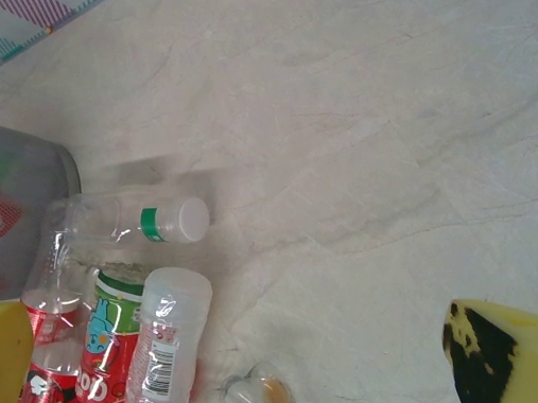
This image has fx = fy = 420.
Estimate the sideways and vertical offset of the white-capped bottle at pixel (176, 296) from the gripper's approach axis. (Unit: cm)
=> Left 4.4cm and down 16.7cm.
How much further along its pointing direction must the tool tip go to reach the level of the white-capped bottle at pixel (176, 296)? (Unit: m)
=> 0.183m.
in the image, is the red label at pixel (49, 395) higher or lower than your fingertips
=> Lower.
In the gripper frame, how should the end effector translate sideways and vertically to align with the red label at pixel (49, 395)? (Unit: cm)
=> Left 17.1cm and down 29.0cm.
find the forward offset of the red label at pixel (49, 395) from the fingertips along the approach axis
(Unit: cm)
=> 18.3cm.
